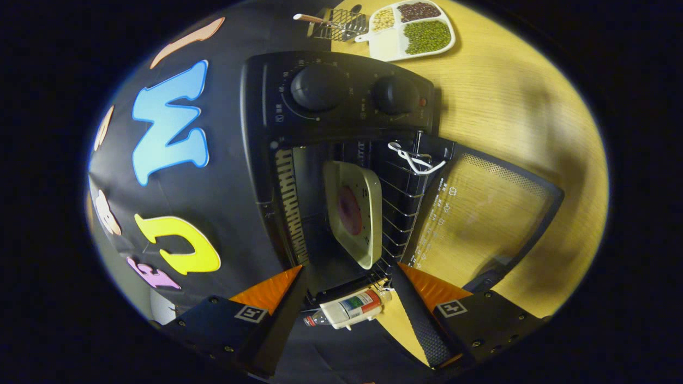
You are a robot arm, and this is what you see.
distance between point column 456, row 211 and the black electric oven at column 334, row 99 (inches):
6.4
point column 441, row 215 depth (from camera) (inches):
6.7
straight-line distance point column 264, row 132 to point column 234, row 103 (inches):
13.8
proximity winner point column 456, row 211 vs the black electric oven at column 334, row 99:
black electric oven at column 334, row 99
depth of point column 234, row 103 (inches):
11.9
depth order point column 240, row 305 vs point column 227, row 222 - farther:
point column 227, row 222
